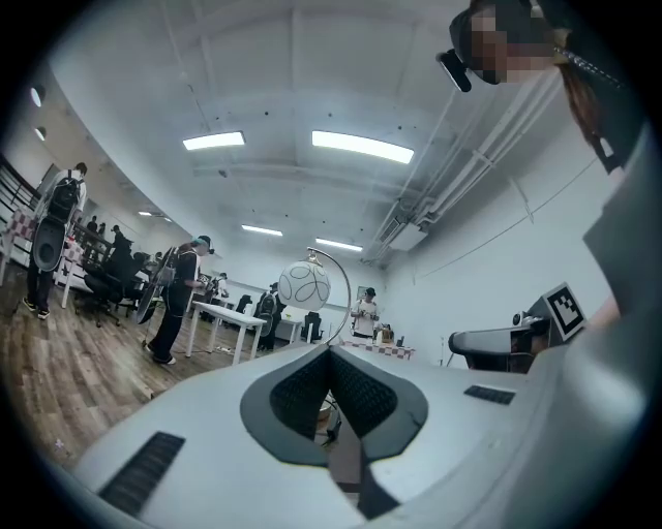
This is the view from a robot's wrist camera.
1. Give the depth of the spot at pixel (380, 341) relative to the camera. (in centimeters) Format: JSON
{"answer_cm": 193.6}
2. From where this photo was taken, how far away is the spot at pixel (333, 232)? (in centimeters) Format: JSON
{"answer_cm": 437.4}
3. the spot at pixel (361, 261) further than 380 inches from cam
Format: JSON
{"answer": false}
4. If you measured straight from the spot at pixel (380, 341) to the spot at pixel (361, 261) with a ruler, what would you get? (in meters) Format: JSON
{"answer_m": 3.461}
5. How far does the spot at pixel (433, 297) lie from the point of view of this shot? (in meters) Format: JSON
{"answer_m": 2.544}
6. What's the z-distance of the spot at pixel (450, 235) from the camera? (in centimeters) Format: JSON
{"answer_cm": 234.6}
